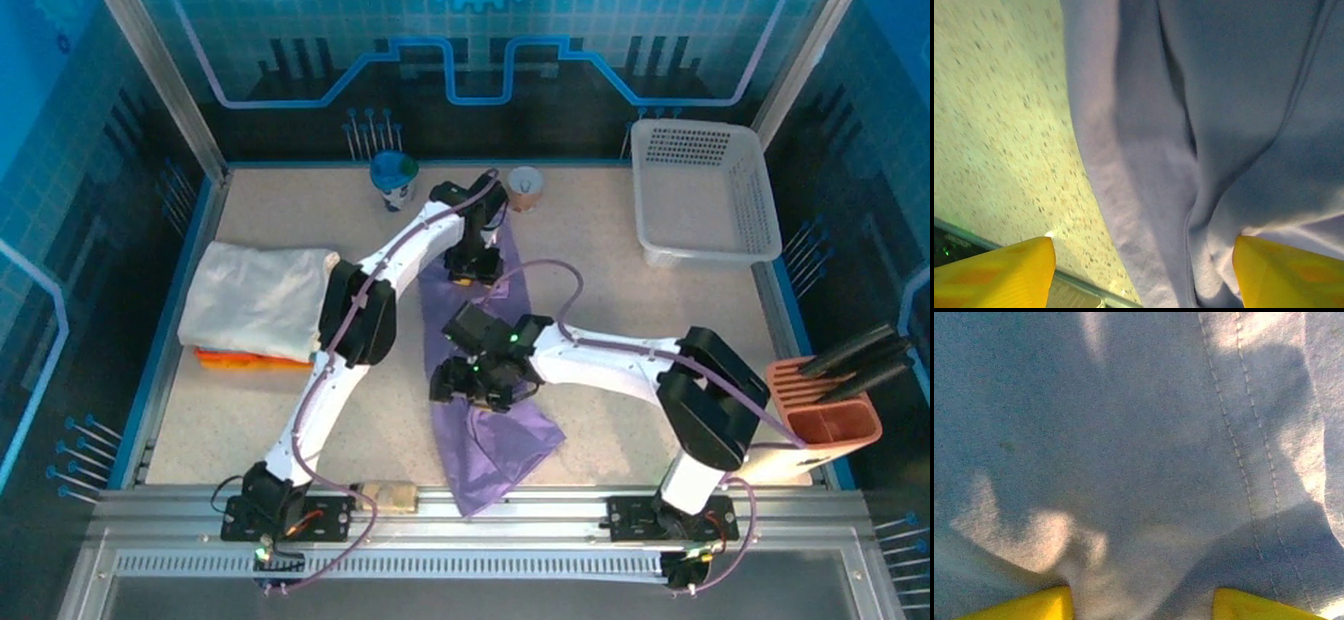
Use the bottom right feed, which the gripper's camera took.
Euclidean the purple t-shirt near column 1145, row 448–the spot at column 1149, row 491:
1.0 cm
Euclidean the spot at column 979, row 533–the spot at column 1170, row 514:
4.5 cm
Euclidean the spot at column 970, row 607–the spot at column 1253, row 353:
9.7 cm
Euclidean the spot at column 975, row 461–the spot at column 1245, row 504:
6.5 cm
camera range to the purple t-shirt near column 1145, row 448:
7.8 cm
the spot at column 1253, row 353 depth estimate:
7.4 cm
